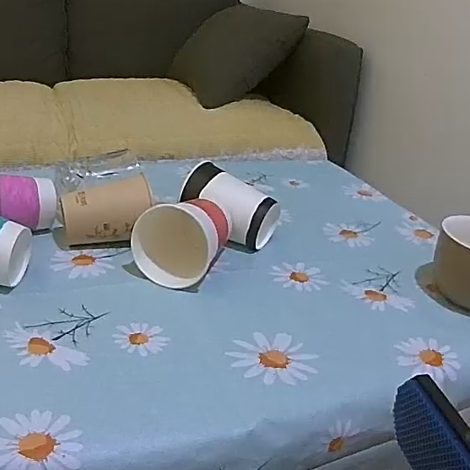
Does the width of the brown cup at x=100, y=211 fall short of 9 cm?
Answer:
yes
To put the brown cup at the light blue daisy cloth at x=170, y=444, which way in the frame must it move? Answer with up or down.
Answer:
down
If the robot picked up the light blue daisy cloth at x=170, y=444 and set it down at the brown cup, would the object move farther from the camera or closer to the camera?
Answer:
farther
